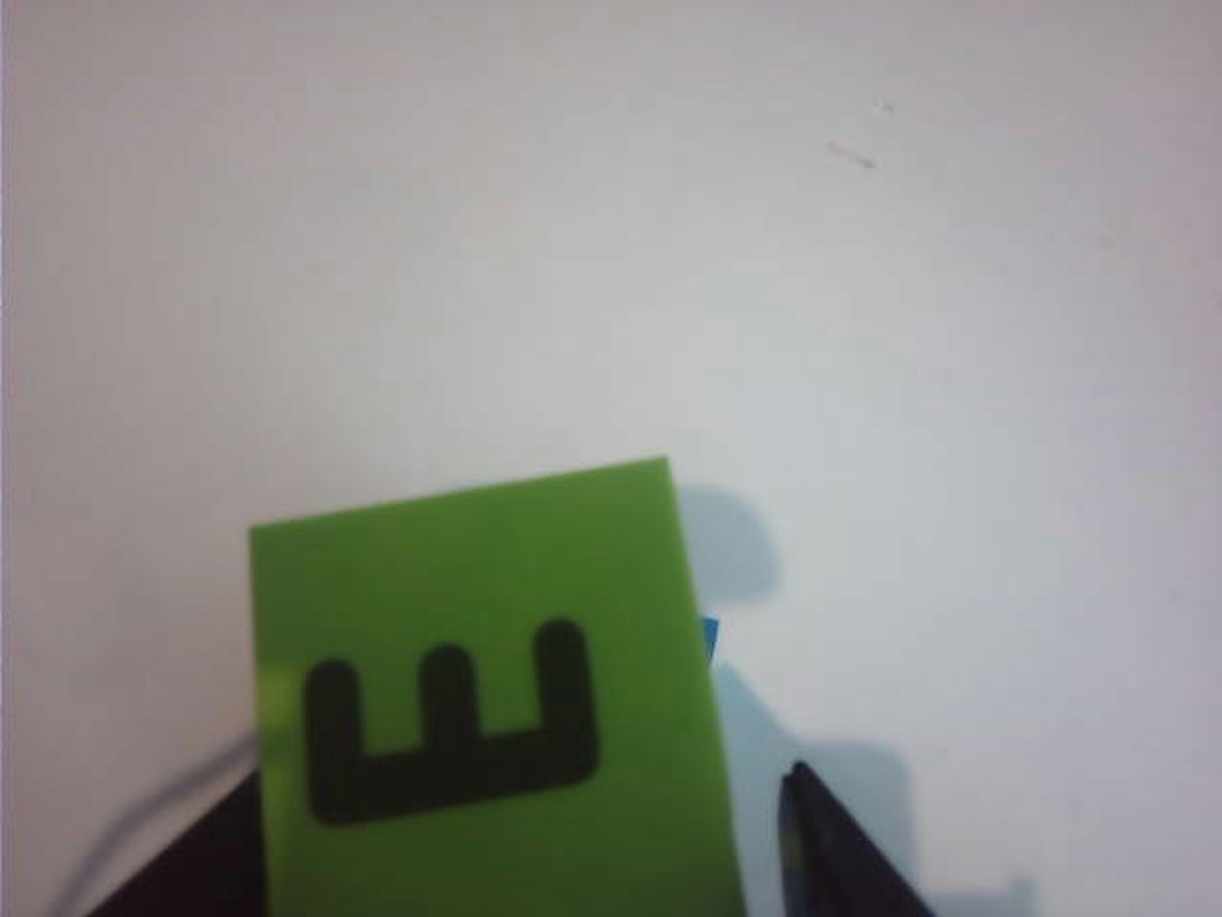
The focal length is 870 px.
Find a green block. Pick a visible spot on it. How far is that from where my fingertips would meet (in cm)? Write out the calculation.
Where the fingertips would meet: pixel (540, 793), depth ≈ 9.6 cm
Green block: pixel (489, 740), depth ≈ 9.2 cm
Forward = object depth - fingertip depth = 9.2 - 9.6 = -0.4 cm
Right of the fingertips ≈ -0.5 cm
Down from the fingertips ≈ -0.7 cm
Total distance = sqrt(forward^2 + right^2 + down^2) = sqrt((-0.4)^2 + (-0.5)^2 + (-0.7)^2) = 0.9 cm
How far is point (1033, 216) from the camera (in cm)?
23.0
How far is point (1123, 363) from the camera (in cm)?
21.8
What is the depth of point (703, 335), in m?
0.218
